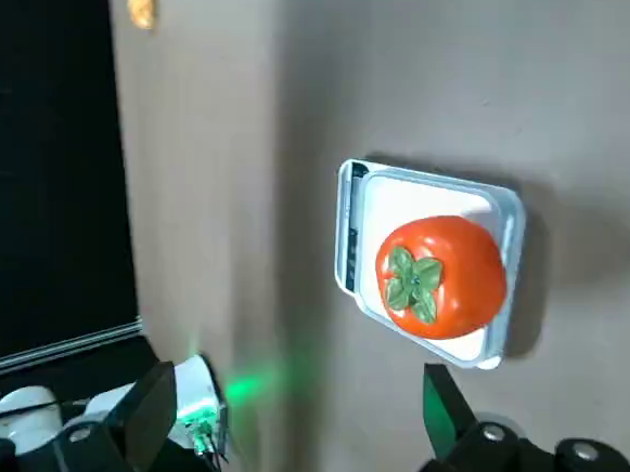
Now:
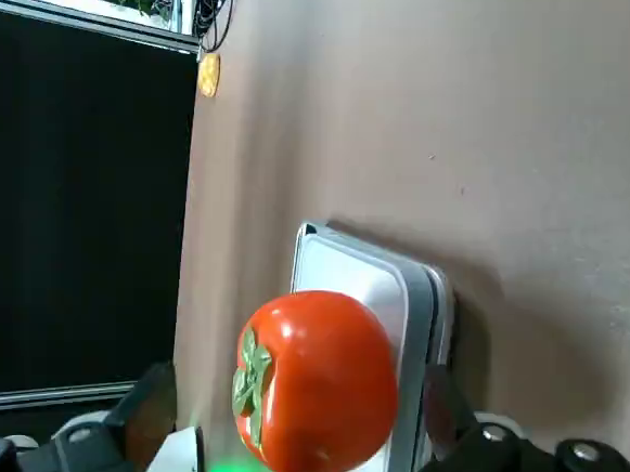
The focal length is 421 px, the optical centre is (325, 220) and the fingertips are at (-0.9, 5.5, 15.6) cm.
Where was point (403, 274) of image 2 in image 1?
[493, 196]
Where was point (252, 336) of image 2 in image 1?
[407, 253]
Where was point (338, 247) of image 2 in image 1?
[413, 180]
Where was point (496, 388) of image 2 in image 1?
[554, 266]
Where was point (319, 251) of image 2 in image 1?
[393, 185]
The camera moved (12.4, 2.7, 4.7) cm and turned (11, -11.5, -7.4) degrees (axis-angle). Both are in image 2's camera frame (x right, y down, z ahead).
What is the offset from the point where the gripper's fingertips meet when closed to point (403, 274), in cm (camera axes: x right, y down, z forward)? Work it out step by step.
Same point in image 1: (493, 196)
Lens distortion: small
Corrected for the turn = (493, 196) rotated by (-11, 11.5, 7.4) degrees = (601, 310)
Disparity in x = 601 - 403 = 198 px
Pixels from centre = 601 - 325 = 276 px
Depth = (focal length · move right - pixels from centre · move ahead) / disparity = (421 · 12.4 - 276 · 4.7) / 198 = (5220.4 - 1297.2) / 198 = 3923.2 / 198 = 19.8 cm
Right of the camera = (x - centre x) · depth / focal length = (403 - 325) · 19.8 / 421 = 3.7 cm
Down from the camera = (y - centre y) · depth / focal length = (274 - 220) · 19.8 / 421 = 2.5 cm
From the fingertips = (right, down, depth) - fingertips = (3.7, 2.5, 19.8) - (-0.9, 5.5, 15.6) = (4.6, -3.0, 4.2) cm
Between the fingers? no
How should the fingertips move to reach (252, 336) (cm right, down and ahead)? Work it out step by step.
Same point in image 1: (407, 253)
Lens distortion: small
Corrected for the turn = (407, 253) rotated by (-11, 11.5, 7.4) degrees = (494, 359)
Disparity in x = 494 - 252 = 242 px
Pixels from centre = 494 - 325 = 169 px
Depth = (focal length · move right - pixels from centre · move ahead) / disparity = (421 · 12.4 - 169 · 4.7) / 242 = (5220.4 - 794.3) / 242 = 4426.1 / 242 = 18.3 cm
Right of the camera = (x - centre x) · depth / focal length = (252 - 325) · 18.3 / 421 = -3.2 cm
Down from the camera = (y - centre y) · depth / focal length = (336 - 220) · 18.3 / 421 = 5.0 cm
From the fingertips = (right, down, depth) - fingertips = (-3.2, 5.0, 18.3) - (-0.9, 5.5, 15.6) = (-2.3, -0.5, 2.7) cm
Between the fingers? no
